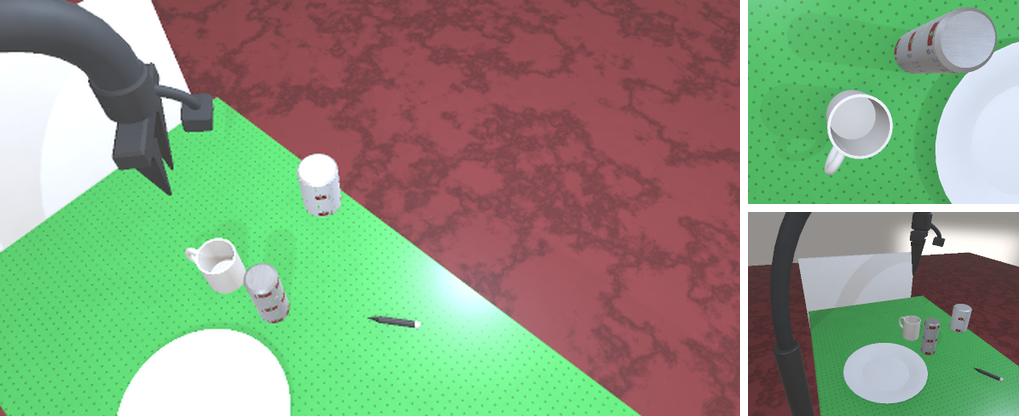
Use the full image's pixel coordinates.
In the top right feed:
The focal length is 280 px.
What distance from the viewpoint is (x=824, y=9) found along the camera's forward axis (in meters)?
0.346

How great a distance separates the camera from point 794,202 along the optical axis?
36.1cm

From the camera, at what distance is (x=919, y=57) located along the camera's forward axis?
28.4cm

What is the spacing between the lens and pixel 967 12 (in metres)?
0.244

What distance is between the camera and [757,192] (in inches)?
13.70

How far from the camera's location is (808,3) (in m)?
0.341

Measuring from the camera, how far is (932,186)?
401 millimetres

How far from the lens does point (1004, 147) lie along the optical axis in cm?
41.3
